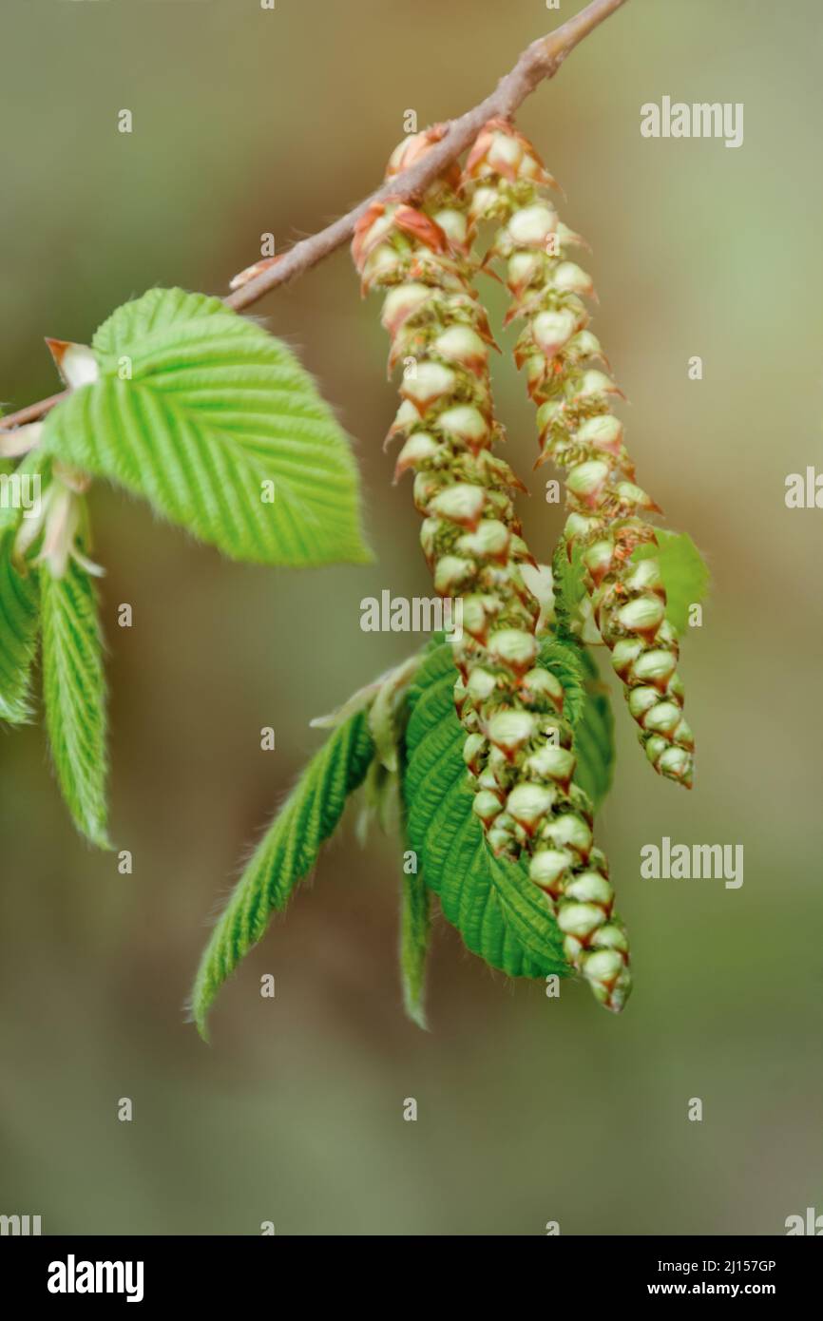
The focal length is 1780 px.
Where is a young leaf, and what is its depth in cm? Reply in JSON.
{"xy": [461, 844], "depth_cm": 10.2}
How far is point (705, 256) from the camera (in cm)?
12.9
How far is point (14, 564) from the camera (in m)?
0.093
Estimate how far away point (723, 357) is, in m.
0.129
